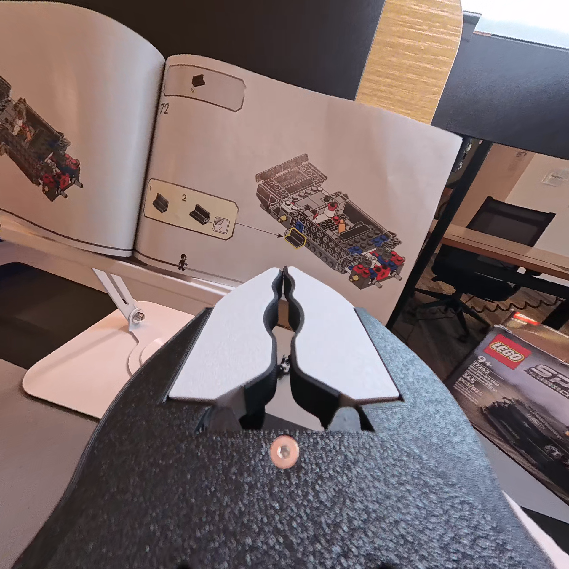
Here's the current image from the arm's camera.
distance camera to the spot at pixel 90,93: 0.14 m
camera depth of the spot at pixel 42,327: 0.29 m
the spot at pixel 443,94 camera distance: 0.23 m
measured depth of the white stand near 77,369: 0.25 m
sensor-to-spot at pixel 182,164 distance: 0.15 m
